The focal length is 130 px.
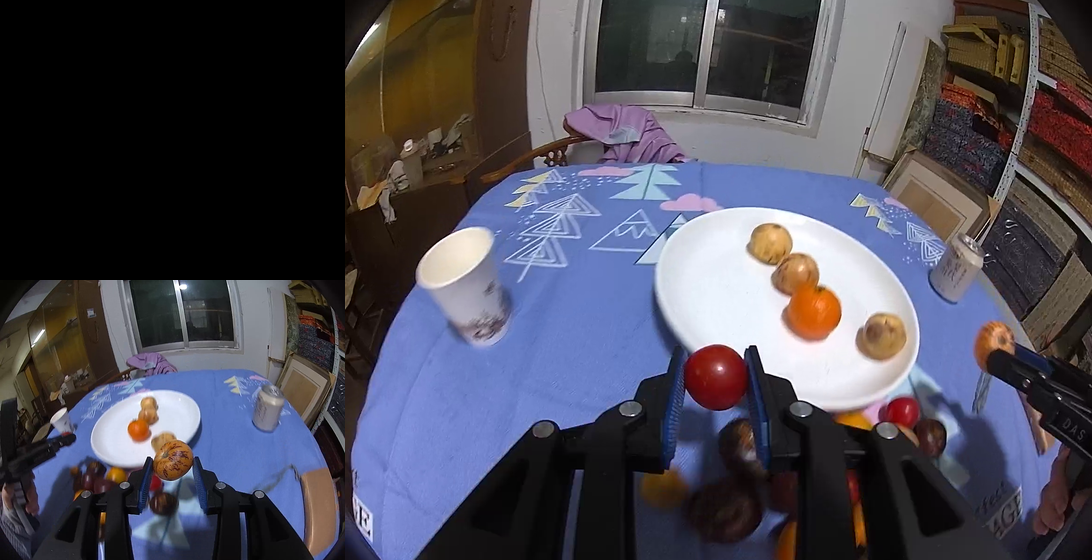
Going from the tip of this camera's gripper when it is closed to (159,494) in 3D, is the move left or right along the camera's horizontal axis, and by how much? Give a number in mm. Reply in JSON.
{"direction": "left", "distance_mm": 22}

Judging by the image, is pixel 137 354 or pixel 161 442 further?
pixel 137 354

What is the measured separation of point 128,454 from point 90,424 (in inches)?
9.22

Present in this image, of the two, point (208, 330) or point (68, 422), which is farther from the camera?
point (208, 330)

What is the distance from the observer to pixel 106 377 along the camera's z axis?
1.169m

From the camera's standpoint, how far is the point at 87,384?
3.361ft

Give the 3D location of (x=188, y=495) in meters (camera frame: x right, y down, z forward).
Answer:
(0.024, 0.105, 0.183)

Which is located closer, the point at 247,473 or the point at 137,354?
the point at 247,473

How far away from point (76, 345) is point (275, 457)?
1559 millimetres

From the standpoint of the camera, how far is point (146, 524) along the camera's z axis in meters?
0.154

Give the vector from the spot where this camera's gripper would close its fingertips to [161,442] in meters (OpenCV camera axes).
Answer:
(-0.020, -0.011, 0.089)

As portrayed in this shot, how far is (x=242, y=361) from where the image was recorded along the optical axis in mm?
1102

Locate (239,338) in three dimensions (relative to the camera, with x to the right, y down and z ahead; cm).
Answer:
(67.4, -91.8, 101.7)

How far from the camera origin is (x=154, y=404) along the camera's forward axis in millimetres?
338

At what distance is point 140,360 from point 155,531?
3.910 feet

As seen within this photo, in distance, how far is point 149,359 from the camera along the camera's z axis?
3.339 feet

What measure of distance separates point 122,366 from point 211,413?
4.657 ft

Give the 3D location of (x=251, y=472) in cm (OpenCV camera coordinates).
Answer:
(13.3, 7.8, 18.9)

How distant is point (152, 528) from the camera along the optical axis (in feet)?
0.487

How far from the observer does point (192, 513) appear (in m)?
0.160

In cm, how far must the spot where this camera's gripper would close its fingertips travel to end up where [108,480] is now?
10.4

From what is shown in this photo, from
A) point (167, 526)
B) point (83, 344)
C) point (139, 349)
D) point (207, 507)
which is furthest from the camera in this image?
point (139, 349)

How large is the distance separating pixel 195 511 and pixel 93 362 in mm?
1347

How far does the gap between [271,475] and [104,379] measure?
1409 mm

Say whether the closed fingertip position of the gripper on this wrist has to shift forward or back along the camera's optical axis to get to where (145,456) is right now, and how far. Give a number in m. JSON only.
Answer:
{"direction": "forward", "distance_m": 0.111}

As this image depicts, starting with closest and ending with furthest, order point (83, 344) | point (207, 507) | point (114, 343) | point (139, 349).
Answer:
point (207, 507) → point (83, 344) → point (114, 343) → point (139, 349)

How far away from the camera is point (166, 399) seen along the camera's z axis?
14.40 inches
